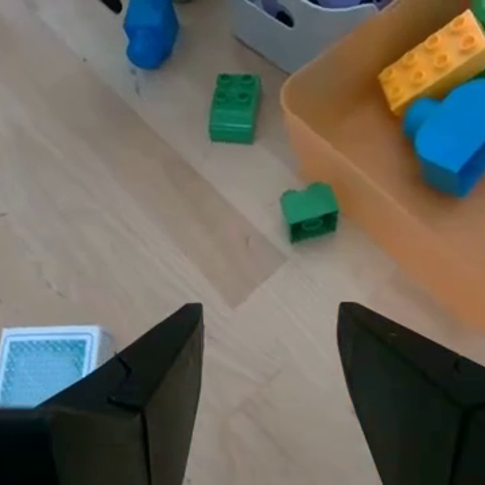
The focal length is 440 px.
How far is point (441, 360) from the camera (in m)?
0.072
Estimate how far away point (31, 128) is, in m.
0.356
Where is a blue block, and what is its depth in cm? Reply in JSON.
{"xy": [462, 128], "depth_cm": 25.0}
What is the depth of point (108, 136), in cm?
34.0
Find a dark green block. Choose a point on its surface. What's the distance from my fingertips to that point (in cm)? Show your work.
Where the fingertips would meet: at (269, 320), depth ≈ 10.9 cm
Dark green block: at (310, 206), depth ≈ 25.4 cm
Ahead = object depth − fingertip depth = 25.4 − 10.9 = 14.5 cm
Right of the fingertips ≈ 3.8 cm
Down from the fingertips ≈ -4.2 cm
Straight-line distance = √(ahead² + right² + down²) = √(14.5² + 3.8² + (-4.2)²) = 15.6 cm
